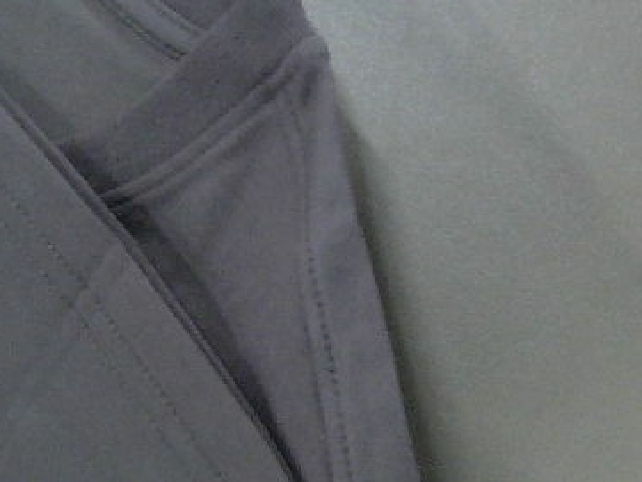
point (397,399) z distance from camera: 7.1 in
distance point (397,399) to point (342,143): 2.4 in
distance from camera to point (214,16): 8.0 in
